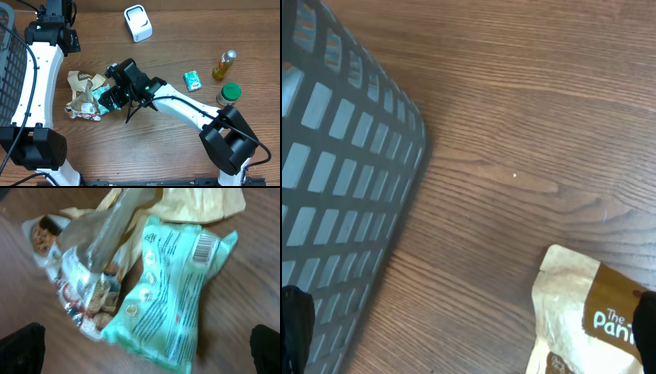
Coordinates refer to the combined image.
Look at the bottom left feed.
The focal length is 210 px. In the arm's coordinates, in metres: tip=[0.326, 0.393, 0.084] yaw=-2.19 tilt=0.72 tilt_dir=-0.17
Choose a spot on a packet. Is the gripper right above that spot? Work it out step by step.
Packet: at (174, 292)
Going straight down, the gripper lands at: (181, 323)
Gap right in the picture ~ -0.006 m
Gap up in the picture ~ 0.023 m
Picture right, in the arm's axes = (cos(yaw), sin(yaw)) = (cos(-2.19), sin(-2.19)) = (-0.580, -0.814)
Picture up, in the arm's axes = (-sin(yaw), cos(yaw)) = (0.814, -0.580)
Move = gap right * picture right + gap up * picture up = -0.006 * (-0.580, -0.814) + 0.023 * (0.814, -0.580) = (0.022, -0.008) m
New position = tip + move = (0.326, 0.393) + (0.022, -0.008) = (0.348, 0.385) m
Length of the move = sqrt(0.022**2 + (-0.008)**2) = 0.023 m
Lined up (within 0.02 m)? 0.023 >= 0.02, so no
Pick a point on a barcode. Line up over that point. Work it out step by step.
Barcode: at (205, 247)
Going straight down, the gripper lands at: (181, 323)
Gap right in the picture ~ 0.017 m
Gap up in the picture ~ 0.057 m
Picture right, in the arm's axes = (cos(yaw), sin(yaw)) = (cos(-2.19), sin(-2.19)) = (-0.580, -0.814)
Picture up, in the arm's axes = (-sin(yaw), cos(yaw)) = (0.814, -0.580)
Move = gap right * picture right + gap up * picture up = 0.017 * (-0.580, -0.814) + 0.057 * (0.814, -0.580) = (0.037, -0.047) m
New position = tip + move = (0.326, 0.393) + (0.037, -0.047) = (0.363, 0.346) m
Length of the move = sqrt(0.037**2 + (-0.047)**2) = 0.060 m
Lined up before moving (within 0.02 m)? 0.060 >= 0.02, so no
